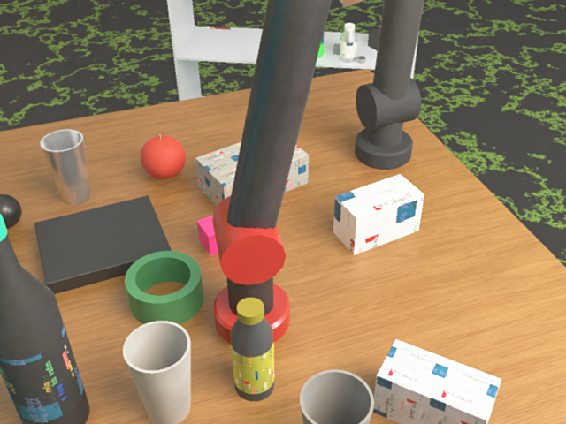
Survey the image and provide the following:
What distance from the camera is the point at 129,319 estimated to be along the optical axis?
0.918 metres

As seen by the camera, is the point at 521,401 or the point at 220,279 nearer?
the point at 521,401

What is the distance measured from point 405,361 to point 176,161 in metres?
0.558

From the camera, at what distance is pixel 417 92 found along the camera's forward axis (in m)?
1.138

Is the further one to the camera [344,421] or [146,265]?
[146,265]

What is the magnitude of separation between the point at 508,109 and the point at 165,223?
223.3 centimetres

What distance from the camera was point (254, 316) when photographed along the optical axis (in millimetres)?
732

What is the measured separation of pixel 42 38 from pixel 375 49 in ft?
7.123

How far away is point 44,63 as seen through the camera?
10.913 feet

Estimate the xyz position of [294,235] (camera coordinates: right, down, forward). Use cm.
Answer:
(1.8, 3.7, 105.4)

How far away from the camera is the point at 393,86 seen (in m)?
1.105

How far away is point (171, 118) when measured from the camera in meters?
1.341

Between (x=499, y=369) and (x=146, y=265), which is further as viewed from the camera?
(x=146, y=265)

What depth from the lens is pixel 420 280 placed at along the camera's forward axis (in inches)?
38.26

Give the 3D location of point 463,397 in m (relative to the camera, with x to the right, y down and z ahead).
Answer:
(0.198, 0.204, 0.728)

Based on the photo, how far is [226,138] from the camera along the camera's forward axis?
4.205ft

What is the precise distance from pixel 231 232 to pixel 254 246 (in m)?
0.032
